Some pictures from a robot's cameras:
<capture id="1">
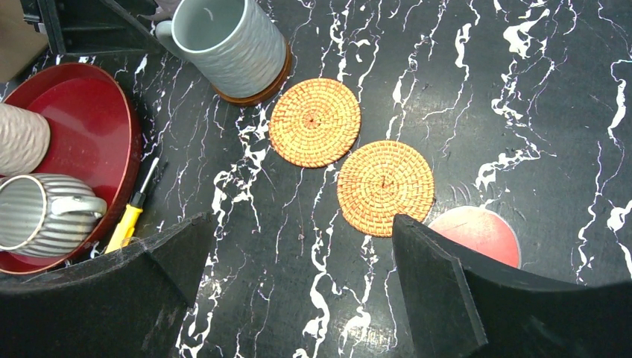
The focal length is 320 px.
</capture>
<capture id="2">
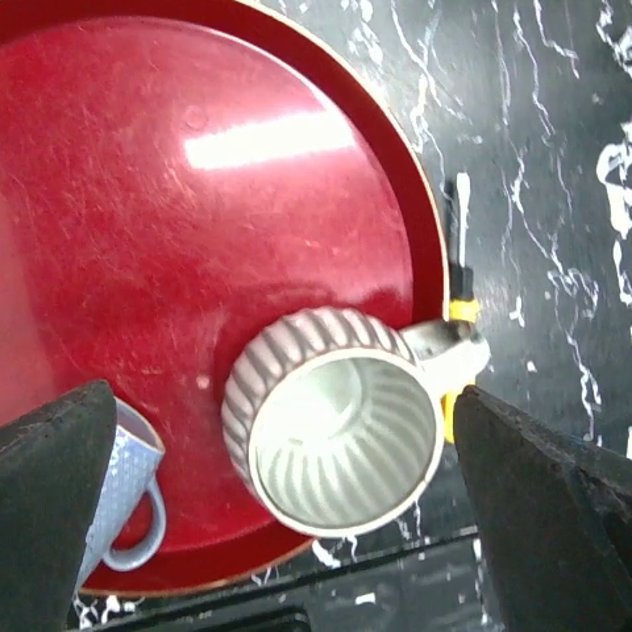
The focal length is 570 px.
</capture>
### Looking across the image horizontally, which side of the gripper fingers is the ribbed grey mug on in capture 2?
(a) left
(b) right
(a)

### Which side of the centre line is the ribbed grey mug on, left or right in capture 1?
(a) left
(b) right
(a)

